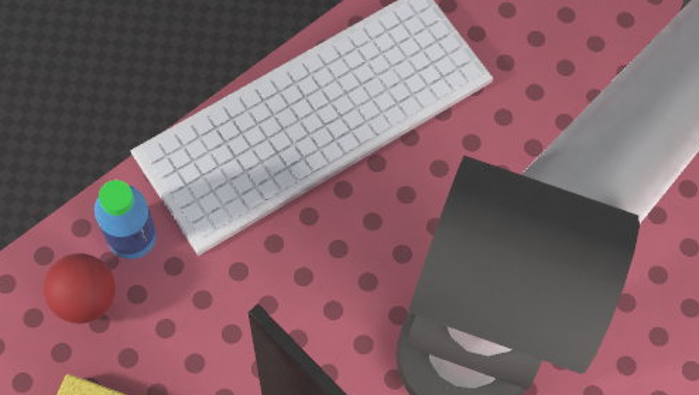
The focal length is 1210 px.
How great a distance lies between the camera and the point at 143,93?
2169 millimetres

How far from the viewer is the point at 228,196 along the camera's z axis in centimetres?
119.9

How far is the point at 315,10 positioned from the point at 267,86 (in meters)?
1.02

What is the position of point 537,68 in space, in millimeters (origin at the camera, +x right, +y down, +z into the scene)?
(199, -136, 1284)

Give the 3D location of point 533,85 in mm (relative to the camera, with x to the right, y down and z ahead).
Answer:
(193, -118, 1276)

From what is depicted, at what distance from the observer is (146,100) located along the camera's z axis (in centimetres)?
216.4

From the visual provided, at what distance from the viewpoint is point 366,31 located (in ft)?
4.19

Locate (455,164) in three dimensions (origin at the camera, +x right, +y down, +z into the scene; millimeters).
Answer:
(109, -34, 1239)

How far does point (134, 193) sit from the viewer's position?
3.679 ft

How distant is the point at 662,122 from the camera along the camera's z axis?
782mm

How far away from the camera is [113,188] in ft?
3.62

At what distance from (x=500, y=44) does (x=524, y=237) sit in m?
0.65

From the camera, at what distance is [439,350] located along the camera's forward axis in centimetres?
99.7

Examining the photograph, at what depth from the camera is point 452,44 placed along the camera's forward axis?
1.27 metres

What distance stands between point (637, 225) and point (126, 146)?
154.8 cm
